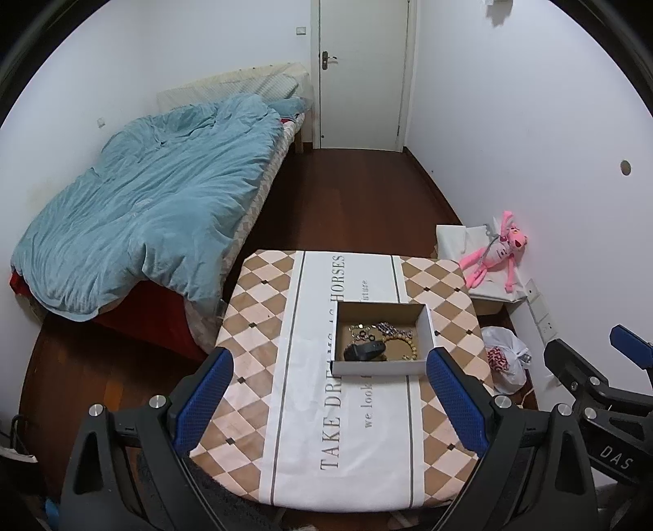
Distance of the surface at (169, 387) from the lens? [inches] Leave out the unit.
31.7
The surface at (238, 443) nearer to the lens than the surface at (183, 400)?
No
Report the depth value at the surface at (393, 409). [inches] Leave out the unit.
15.2
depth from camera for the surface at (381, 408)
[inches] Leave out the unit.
15.3
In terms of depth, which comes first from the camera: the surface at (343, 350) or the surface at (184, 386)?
surface at (184, 386)
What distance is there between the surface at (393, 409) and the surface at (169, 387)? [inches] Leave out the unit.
35.2
